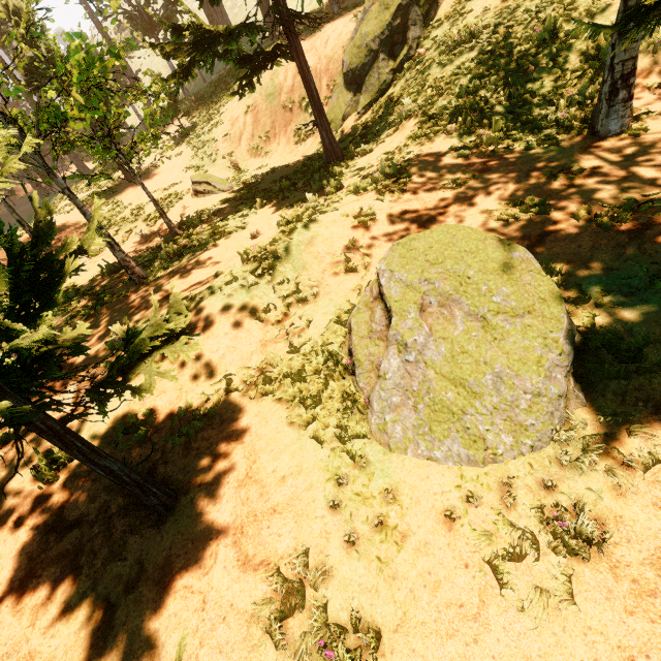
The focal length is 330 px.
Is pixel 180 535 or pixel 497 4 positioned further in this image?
pixel 497 4

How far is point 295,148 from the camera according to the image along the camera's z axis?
680 inches

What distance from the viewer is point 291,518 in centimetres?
356

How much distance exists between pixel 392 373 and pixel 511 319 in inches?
56.8

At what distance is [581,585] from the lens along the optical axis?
8.16ft

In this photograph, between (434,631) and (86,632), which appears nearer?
(434,631)

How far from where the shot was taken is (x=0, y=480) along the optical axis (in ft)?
18.1

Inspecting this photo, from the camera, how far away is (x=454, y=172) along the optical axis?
8062 mm

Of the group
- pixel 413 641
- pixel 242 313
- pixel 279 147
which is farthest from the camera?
pixel 279 147

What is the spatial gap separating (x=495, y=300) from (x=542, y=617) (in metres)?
2.82

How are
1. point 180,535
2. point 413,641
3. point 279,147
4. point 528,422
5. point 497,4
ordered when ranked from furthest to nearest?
point 279,147, point 497,4, point 180,535, point 528,422, point 413,641

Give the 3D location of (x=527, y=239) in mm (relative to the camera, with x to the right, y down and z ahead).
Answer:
(3390, -1575, 5695)

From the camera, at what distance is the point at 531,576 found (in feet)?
8.56

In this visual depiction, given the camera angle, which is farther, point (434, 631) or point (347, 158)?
point (347, 158)

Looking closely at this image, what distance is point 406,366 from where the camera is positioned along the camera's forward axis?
392 centimetres

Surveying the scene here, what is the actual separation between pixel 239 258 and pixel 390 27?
37.8 ft

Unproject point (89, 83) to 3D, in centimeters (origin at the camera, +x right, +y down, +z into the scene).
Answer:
(-661, -678, 905)

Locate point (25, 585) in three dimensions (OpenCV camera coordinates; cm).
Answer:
(-377, 314, 408)

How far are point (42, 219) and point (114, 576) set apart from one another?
155 inches

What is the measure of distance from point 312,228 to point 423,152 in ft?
15.2

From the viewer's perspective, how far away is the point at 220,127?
1973 cm

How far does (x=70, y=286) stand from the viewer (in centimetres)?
1204

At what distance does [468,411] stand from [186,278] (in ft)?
25.5
